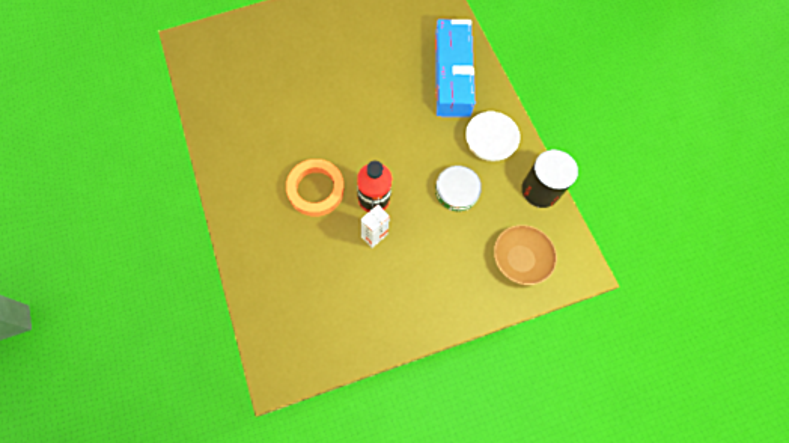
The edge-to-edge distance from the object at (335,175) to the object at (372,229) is 3.1 in.
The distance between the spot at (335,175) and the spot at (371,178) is 5.3 in.
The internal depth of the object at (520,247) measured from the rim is 1.2 in.
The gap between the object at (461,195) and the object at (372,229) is 4.7 in.
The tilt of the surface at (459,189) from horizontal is 0°.
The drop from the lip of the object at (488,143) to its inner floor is 1.6 in.
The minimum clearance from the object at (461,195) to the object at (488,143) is 1.3 in.
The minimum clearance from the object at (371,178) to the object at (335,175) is 1.2 in.
